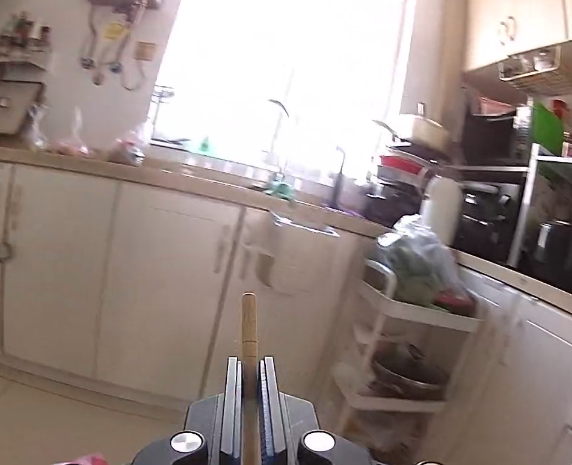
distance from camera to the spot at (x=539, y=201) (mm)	1117
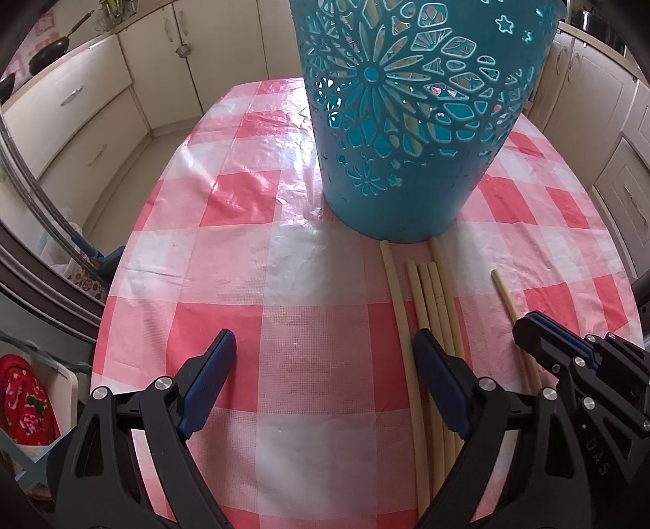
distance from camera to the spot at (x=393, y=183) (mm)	108
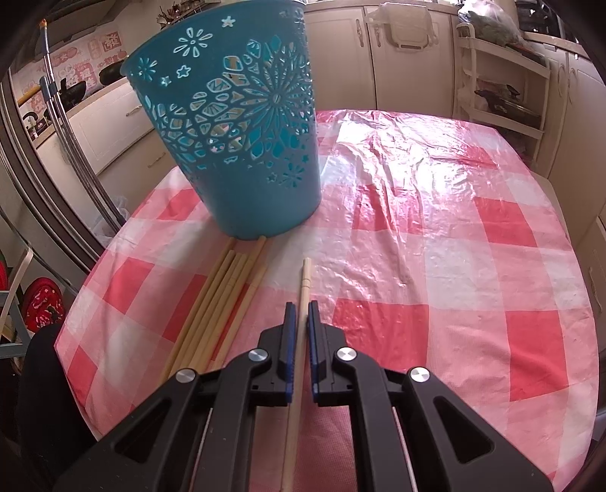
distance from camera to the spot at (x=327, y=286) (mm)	140
